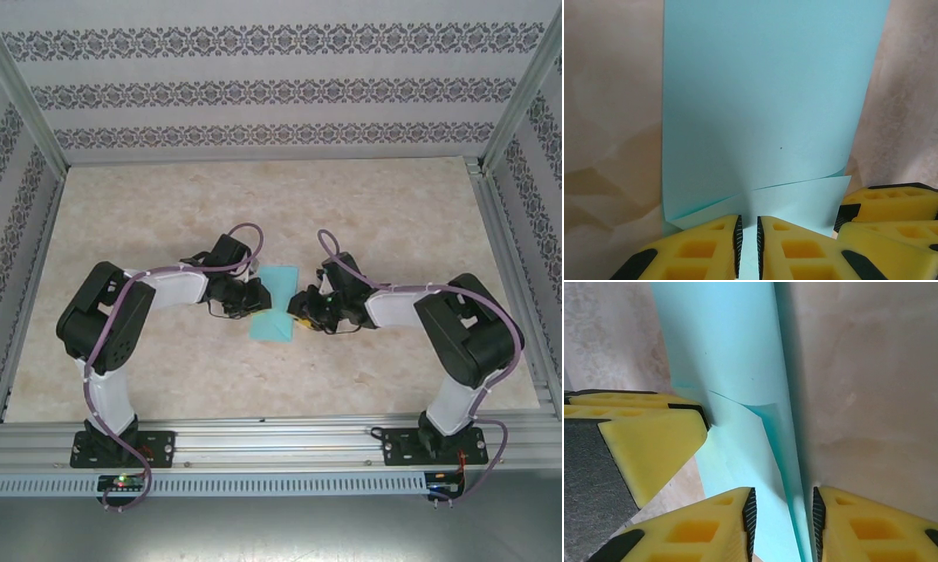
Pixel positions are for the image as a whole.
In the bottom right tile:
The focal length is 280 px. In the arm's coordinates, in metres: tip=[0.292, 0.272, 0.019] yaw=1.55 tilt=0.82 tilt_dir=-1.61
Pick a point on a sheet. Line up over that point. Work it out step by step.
Sheet: at (719, 328)
Going straight down, the gripper lands at: (801, 489)
Gap right in the picture ≈ -0.040 m
Gap up in the picture ≈ 0.050 m
Picture right, in the arm's axes = (cos(yaw), sin(yaw)) = (cos(1.55), sin(1.55)) = (0.021, 1.000)
Picture up, in the arm's axes = (-sin(yaw), cos(yaw)) = (-1.000, 0.021)
Move = gap right * picture right + gap up * picture up = -0.040 * (0.021, 1.000) + 0.050 * (-1.000, 0.021) = (-0.051, -0.039) m
Target = tip + move = (0.292, 0.272) + (-0.051, -0.039) = (0.241, 0.233) m
Distance to move = sqrt((-0.051)^2 + (-0.039)^2) = 0.064 m
Lined up before the move (within 0.02 m)? 0.064 >= 0.02, so no
